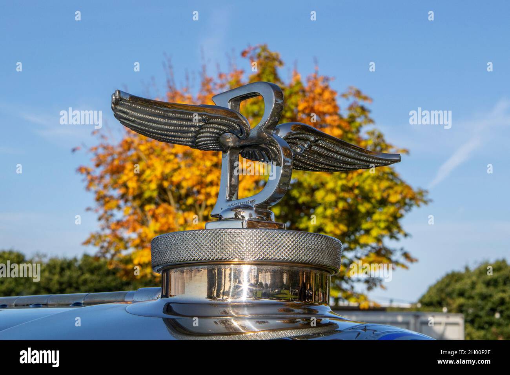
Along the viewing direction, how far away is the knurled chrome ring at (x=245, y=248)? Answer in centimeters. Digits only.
43.3

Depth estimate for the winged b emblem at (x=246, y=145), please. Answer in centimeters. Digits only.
47.6

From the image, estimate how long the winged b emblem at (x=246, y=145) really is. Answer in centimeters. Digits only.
16.1

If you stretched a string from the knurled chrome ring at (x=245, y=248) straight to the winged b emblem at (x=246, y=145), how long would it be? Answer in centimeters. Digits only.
6.9

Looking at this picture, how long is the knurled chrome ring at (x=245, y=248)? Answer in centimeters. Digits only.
9.6

